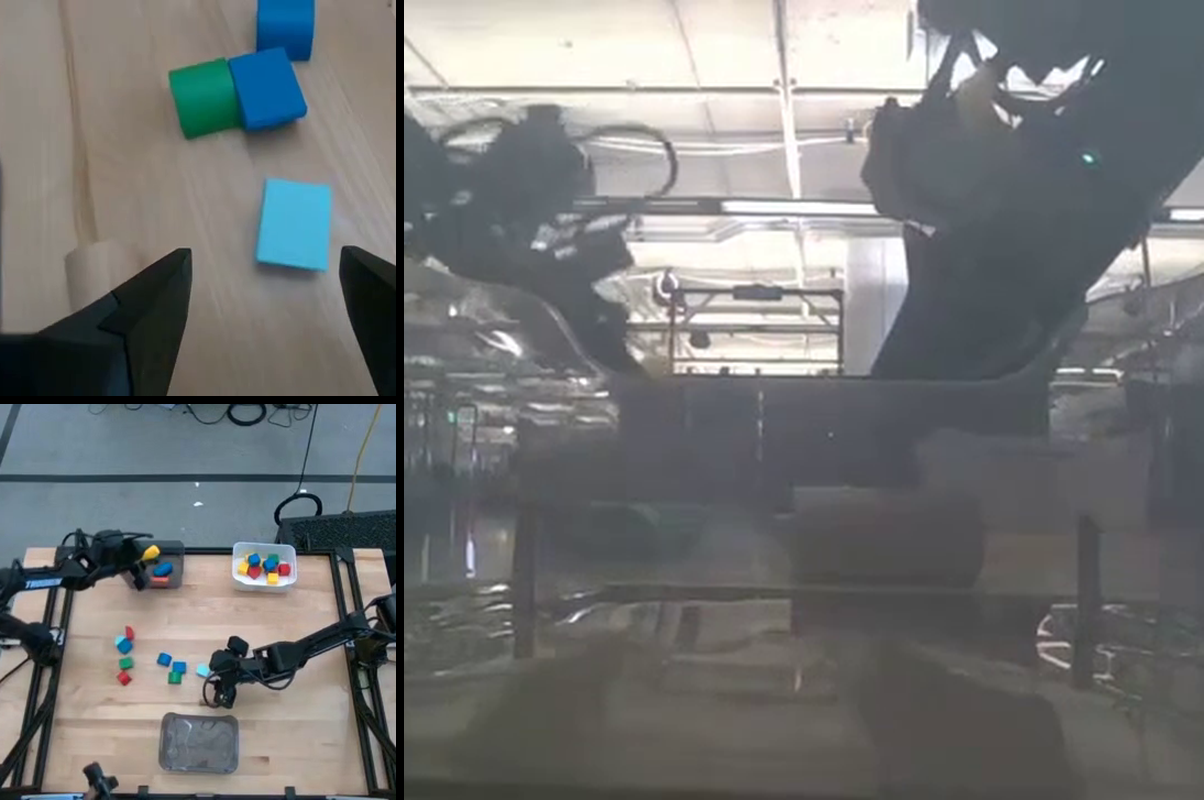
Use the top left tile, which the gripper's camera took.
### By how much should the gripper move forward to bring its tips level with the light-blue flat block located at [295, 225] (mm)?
38 millimeters

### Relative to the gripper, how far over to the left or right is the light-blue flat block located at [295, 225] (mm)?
right: 14 millimeters

